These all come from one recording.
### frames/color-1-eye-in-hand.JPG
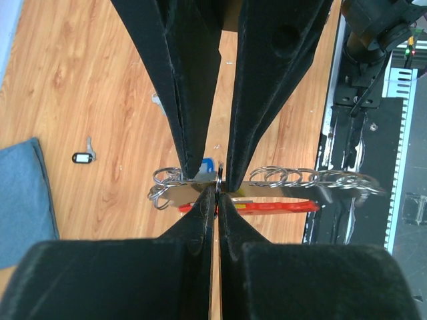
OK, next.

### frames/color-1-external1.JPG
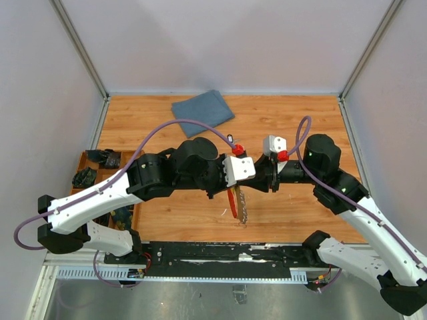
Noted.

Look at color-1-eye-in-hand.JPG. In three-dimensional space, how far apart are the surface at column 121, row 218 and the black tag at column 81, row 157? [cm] 15 cm
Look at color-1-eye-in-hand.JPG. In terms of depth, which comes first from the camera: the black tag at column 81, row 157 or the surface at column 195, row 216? The surface at column 195, row 216
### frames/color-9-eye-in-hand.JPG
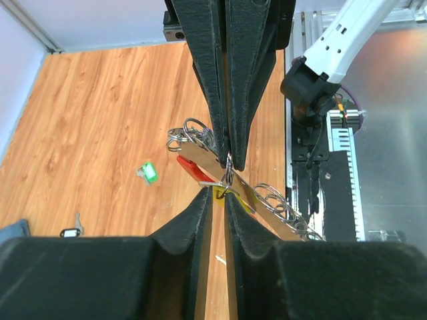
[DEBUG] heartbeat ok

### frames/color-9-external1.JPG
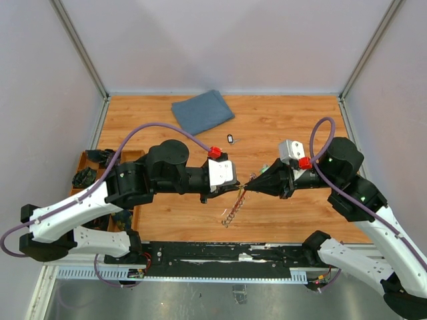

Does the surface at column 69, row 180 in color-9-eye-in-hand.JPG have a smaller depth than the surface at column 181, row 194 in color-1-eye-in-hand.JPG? No
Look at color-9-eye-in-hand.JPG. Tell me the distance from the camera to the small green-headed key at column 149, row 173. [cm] 57 cm
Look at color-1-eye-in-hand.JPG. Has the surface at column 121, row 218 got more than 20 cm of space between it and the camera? Yes
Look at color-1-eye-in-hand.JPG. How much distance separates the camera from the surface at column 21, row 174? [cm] 53 cm
